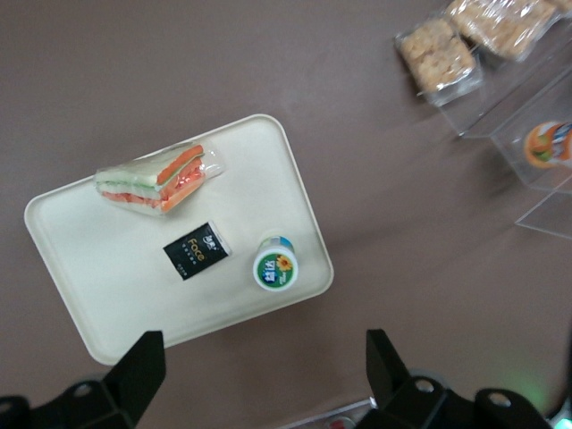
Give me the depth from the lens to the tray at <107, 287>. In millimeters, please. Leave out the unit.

501

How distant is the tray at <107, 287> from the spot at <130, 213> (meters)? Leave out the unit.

0.118

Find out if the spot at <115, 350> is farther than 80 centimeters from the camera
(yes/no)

no

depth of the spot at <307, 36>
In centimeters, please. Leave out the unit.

45.3

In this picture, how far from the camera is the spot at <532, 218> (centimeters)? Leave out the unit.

49.5

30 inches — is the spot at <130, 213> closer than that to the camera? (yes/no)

yes

